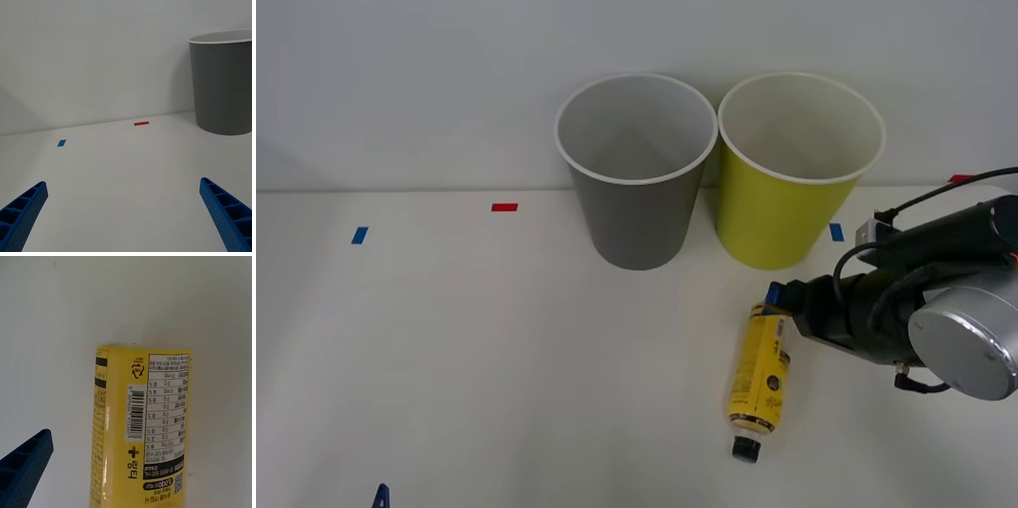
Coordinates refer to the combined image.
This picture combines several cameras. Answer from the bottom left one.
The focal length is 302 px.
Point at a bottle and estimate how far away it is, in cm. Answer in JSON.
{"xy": [140, 462], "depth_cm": 17.3}
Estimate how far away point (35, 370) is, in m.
0.26
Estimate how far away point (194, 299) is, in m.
0.23
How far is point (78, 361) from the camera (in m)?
0.25
